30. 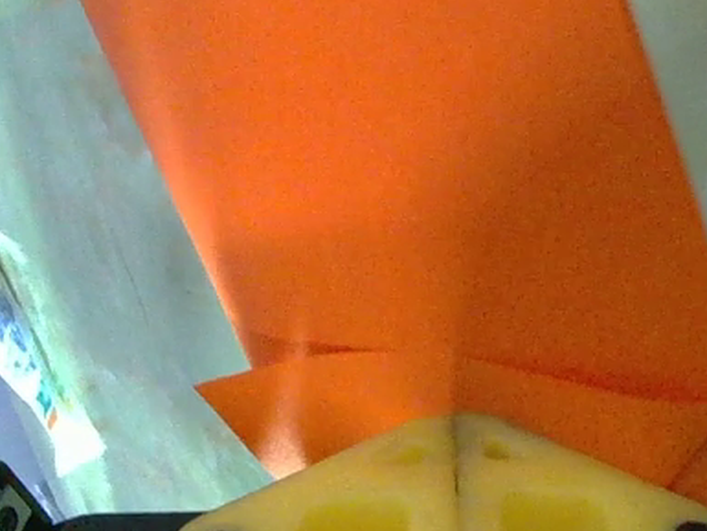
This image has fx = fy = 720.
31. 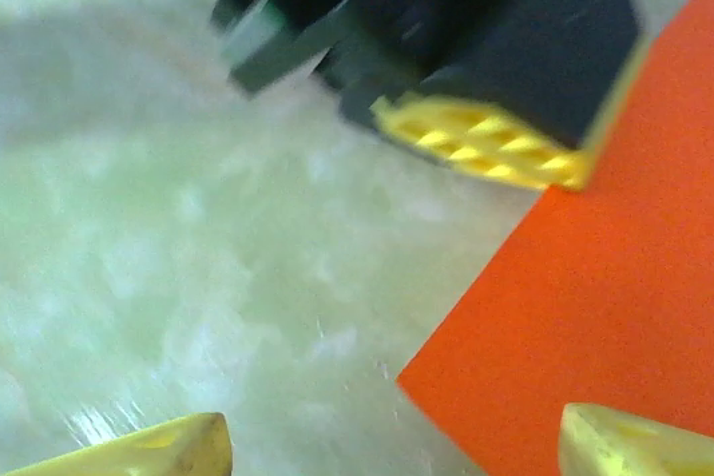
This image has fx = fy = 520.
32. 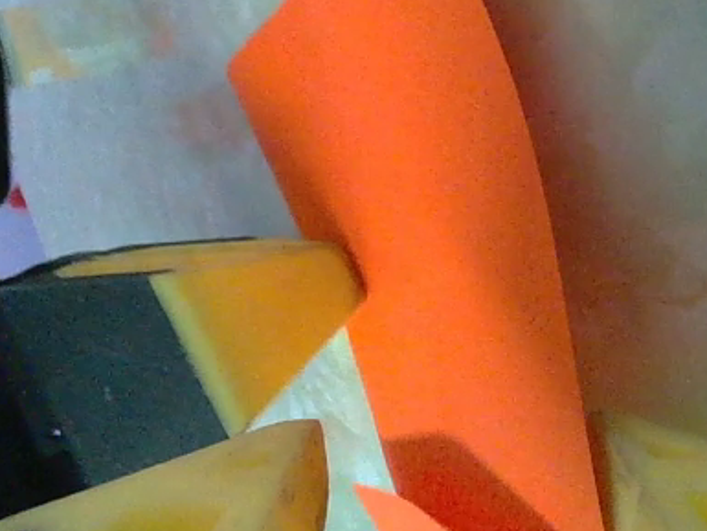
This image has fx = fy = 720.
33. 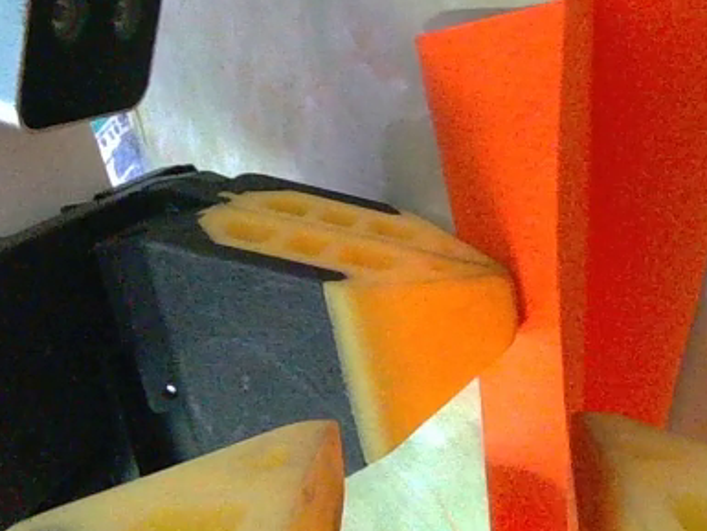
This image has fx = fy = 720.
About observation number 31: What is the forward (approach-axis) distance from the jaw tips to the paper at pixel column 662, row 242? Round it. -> About 7 centimetres.
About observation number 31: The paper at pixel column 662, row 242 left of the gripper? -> no
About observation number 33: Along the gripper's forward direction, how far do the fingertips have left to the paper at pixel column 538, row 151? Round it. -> About 5 centimetres along the axis.
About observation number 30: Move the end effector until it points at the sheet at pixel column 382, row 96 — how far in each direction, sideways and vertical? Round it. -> Move 1 centimetre to the left and 5 centimetres up to align with the sheet at pixel column 382, row 96.
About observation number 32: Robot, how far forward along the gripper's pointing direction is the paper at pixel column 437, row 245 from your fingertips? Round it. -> Roughly 4 centimetres.
